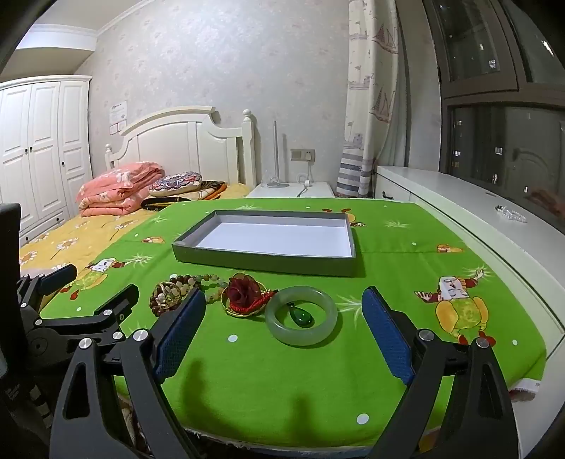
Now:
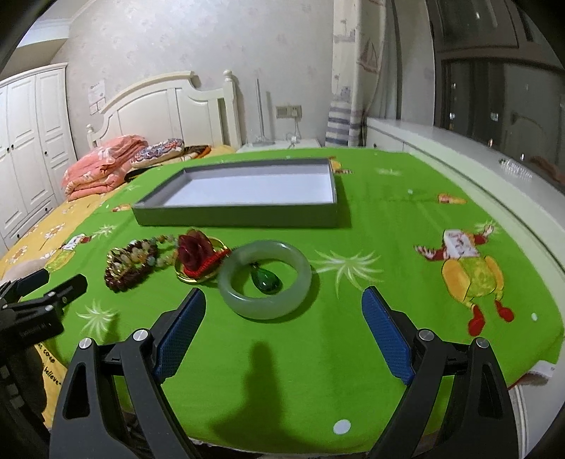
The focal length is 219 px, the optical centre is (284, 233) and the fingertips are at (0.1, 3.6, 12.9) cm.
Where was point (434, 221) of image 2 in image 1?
[432, 270]
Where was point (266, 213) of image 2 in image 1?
[298, 263]
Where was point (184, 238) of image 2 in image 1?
[235, 280]
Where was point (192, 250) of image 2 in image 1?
[243, 291]
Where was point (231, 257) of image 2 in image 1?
[273, 298]
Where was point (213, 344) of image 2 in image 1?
[261, 363]
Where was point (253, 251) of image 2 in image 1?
[290, 294]
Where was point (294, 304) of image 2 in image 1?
[324, 335]
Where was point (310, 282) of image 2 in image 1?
[336, 319]
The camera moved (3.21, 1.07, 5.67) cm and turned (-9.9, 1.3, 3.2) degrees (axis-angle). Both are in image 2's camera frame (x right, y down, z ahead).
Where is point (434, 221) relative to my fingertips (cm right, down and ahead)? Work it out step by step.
In image 1: (432, 270)
Lens distortion: too large to triangulate
Depth ≈ 23.4 cm
Right of the camera ≈ 19.4 cm
Down from the camera ≈ -1.5 cm
From the fingertips = (right, down, depth) − fingertips = (19.4, -1.5, 23.4) − (0.1, 3.6, 12.9) = (19.3, -5.1, 10.5) cm
If I closed now, would that point be between the fingertips? no
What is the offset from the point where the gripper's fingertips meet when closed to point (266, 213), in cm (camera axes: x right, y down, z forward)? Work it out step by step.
In image 1: (298, 263)
Lens distortion: small
Corrected for the turn = (298, 263) rotated by (9.9, -1.3, -3.2) degrees = (293, 224)
Disparity in x = 293 − 266 = 27 px
Pixels from centre = 293 − 284 = 9 px
Depth = (focal length × move right − pixels from centre × move ahead) ÷ disparity = (219 × 3.21 − 9 × 5.67) ÷ 27 = (702.99 − 51.03) ÷ 27 = 651.96 ÷ 27 = 24.1 cm
Right of the camera = (x − centre x) × depth ÷ focal length = (266 − 284) × 24.1 ÷ 219 = -2.0 cm
Down from the camera = (y − centre y) × depth ÷ focal length = (213 − 233) × 24.1 ÷ 219 = -2.2 cm
From the fingertips = (right, down, depth) − fingertips = (-2.0, -2.2, 24.1) − (0.1, 3.6, 12.9) = (-2.1, -5.8, 11.2) cm
If I closed now, would that point be between the fingertips? no
